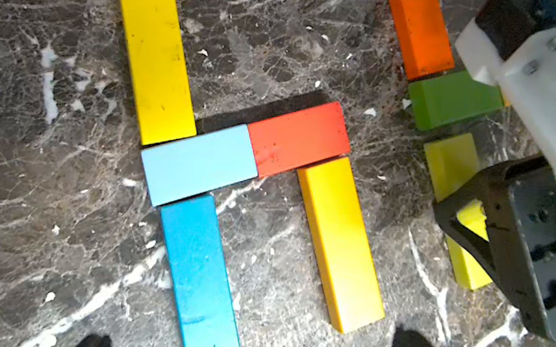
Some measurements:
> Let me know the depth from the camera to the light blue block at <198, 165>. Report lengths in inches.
Approximately 9.3 inches
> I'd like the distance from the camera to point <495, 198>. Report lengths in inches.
Approximately 8.2 inches
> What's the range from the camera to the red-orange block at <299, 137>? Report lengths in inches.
Approximately 10.1 inches
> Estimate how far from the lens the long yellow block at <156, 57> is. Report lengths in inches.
Approximately 9.0 inches
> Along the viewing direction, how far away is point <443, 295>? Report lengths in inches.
Approximately 12.2 inches
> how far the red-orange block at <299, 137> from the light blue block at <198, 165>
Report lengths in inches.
Approximately 2.4 inches
